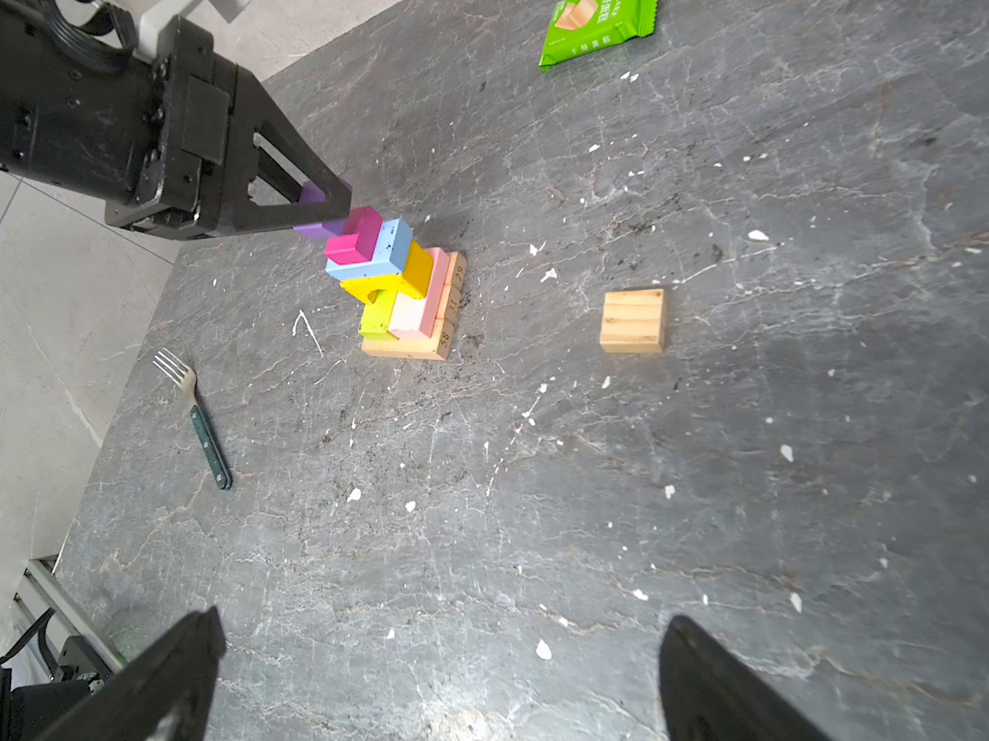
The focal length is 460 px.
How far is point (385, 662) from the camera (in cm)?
27.7
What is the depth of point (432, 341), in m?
0.316
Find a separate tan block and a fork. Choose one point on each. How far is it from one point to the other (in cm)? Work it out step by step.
Separate tan block: pixel (633, 310), depth ≈ 24.4 cm
Fork: pixel (176, 369), depth ≈ 55.2 cm
Difference across the image ≈ 42.0 cm
Depth difference = 55.2 − 24.4 = 30.8 cm
Total distance = √(difference across the image² + depth difference²) = √(42.0² + 30.8²) = 52.1 cm
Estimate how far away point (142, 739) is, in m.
0.068
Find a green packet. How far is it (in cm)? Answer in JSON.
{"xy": [610, 14], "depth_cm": 32.0}
